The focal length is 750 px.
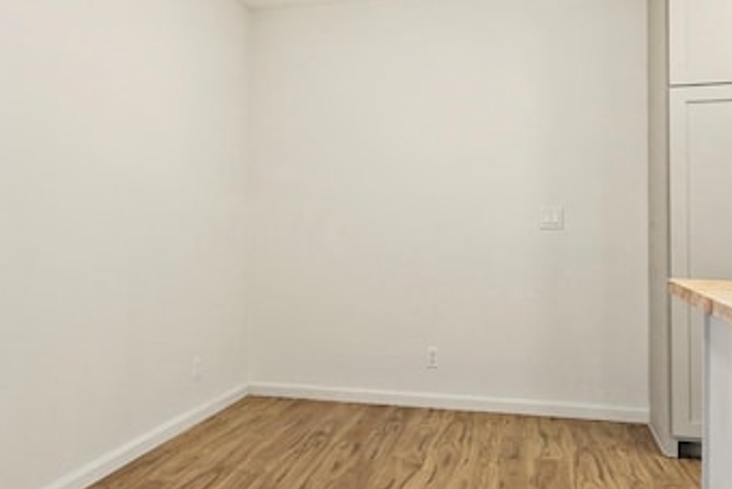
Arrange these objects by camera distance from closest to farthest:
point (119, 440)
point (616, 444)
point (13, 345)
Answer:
point (13, 345) → point (119, 440) → point (616, 444)

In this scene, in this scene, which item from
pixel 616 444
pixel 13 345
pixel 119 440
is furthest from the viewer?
pixel 616 444

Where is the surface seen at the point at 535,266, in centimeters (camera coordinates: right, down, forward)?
(101, 13, 468)

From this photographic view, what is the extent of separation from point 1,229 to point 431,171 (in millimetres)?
2796

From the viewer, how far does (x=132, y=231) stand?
3.58 m

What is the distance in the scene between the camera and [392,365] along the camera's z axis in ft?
16.1

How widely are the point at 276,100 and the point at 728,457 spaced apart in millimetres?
3616

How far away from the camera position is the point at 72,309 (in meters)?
3.09

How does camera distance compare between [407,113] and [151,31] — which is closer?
[151,31]

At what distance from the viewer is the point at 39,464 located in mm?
2891

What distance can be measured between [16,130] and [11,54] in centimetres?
28

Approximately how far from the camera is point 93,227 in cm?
325

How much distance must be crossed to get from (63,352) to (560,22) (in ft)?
11.1

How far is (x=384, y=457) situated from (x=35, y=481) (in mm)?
1652

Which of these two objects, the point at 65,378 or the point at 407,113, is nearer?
the point at 65,378

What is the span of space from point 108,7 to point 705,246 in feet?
10.1

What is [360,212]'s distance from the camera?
16.1 feet

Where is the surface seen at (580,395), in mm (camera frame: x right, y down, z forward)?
(1261, 894, 4644)

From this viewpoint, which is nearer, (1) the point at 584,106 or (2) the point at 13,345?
(2) the point at 13,345

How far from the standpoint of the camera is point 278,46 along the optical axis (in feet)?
16.5

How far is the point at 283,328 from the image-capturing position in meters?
5.06

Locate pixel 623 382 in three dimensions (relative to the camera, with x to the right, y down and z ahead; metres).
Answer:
(1.49, 0.80, 4.59)

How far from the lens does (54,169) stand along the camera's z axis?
9.74 feet
